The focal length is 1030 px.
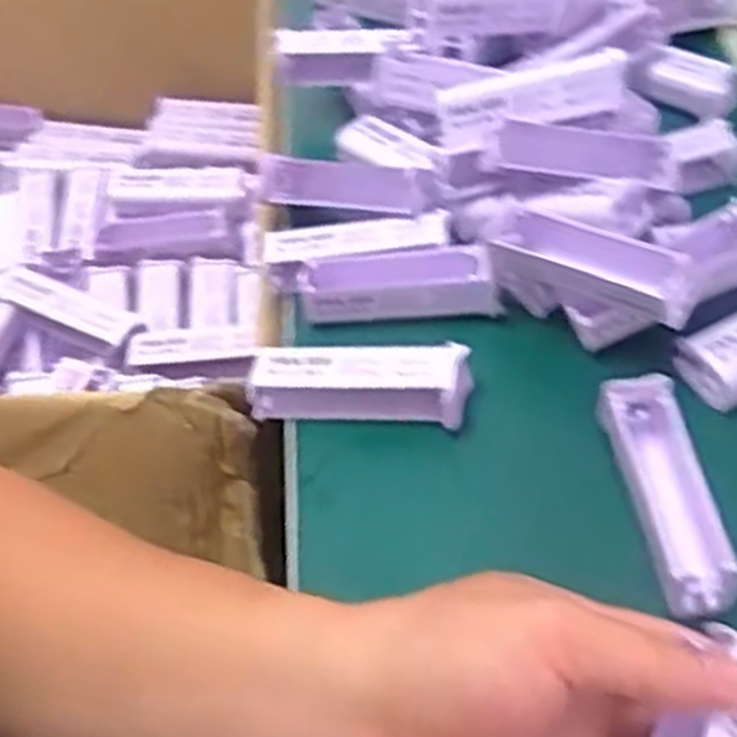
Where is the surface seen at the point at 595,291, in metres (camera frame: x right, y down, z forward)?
(0.106, -0.036, 0.482)

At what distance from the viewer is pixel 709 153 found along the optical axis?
575 millimetres

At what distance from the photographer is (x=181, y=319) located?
2.322ft

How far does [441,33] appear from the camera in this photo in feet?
2.001

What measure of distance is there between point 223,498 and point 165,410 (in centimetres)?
6.4

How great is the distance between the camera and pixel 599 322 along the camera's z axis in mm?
498

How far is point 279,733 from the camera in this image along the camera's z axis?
1.057ft

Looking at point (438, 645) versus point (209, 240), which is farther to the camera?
point (209, 240)

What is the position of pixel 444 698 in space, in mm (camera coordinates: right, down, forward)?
(22, 95, 305)

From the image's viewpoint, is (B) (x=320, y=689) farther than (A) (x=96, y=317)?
No

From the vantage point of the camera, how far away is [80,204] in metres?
0.800

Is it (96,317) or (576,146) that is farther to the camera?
(96,317)

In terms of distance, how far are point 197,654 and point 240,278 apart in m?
0.434

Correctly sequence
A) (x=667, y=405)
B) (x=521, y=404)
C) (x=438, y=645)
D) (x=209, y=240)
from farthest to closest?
(x=209, y=240), (x=521, y=404), (x=667, y=405), (x=438, y=645)

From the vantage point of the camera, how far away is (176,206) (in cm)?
76.8

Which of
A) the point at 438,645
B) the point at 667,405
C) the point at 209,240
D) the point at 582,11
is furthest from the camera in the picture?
the point at 209,240

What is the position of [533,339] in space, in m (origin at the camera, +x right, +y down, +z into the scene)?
(0.085, -0.015, 0.531)

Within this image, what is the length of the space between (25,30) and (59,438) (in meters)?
0.643

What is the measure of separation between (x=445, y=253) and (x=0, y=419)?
0.788 feet

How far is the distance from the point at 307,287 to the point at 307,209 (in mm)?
71

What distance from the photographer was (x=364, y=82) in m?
0.643

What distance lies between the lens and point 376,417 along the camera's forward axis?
503mm

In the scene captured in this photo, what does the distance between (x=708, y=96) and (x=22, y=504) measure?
1.497ft
